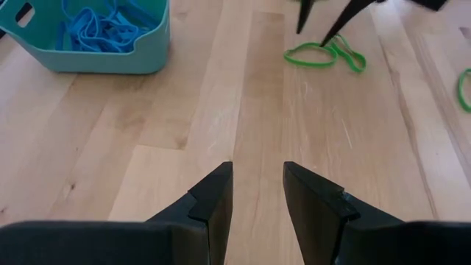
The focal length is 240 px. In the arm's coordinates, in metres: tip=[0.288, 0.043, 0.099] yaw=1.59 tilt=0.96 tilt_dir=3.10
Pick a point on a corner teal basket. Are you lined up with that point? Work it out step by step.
Corner teal basket: pixel (144, 61)
Going straight down, the gripper lands at: (240, 231)
Gap right in the image: about -0.103 m
Gap up in the image: about 0.162 m
Image right, in the arm's axes = (cos(yaw), sin(yaw)) = (cos(1.59), sin(1.59)) = (-0.019, 1.000)
Image up, in the arm's axes = (-sin(yaw), cos(yaw)) = (-1.000, -0.019)
Move = gap right * image right + gap up * image up = -0.103 * (-0.019, 1.000) + 0.162 * (-1.000, -0.019) = (-0.160, -0.106) m
Target = tip + move = (0.288, 0.043) + (-0.160, -0.106) = (0.128, -0.063) m
Length of the move = sqrt((-0.160)^2 + (-0.106)^2) = 0.192 m
Lined up (within 0.02 m)? 0.192 >= 0.02, so no
